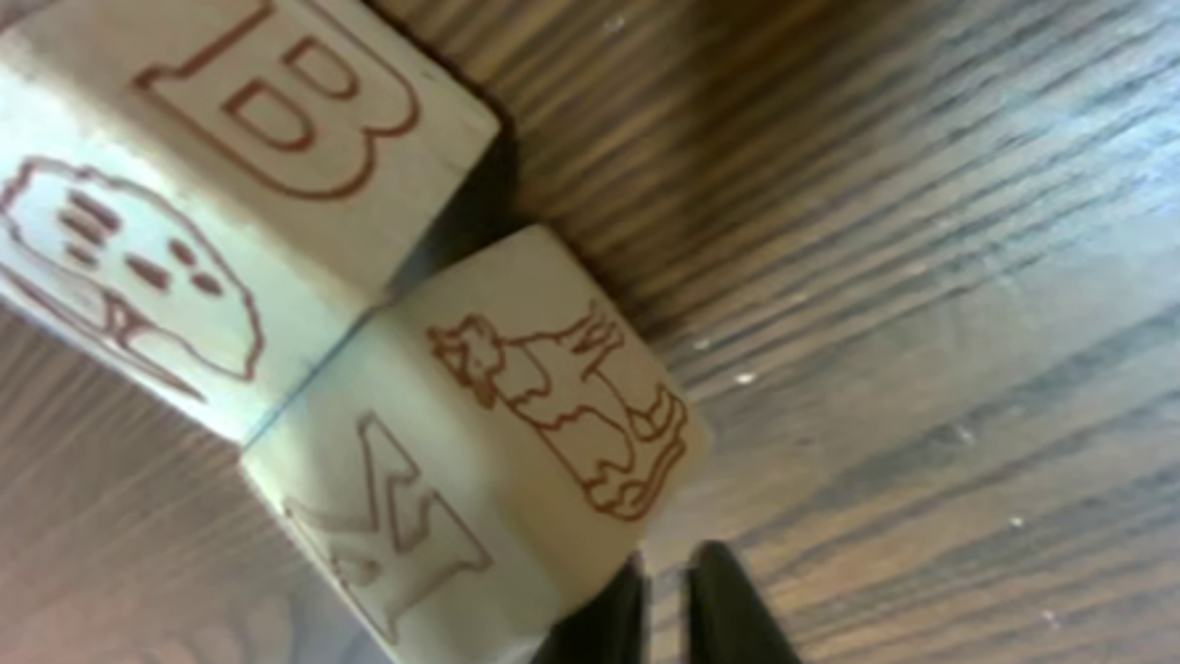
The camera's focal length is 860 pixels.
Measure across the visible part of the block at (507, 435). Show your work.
Actual span ≈ 3.8 cm
Opposite edges: (331, 581), (633, 332)
Span in pixels = √((633 − 331)² + (581 − 332)²) = 391 px
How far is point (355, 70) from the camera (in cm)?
7.6
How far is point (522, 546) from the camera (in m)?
0.074
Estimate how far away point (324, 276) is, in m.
0.066
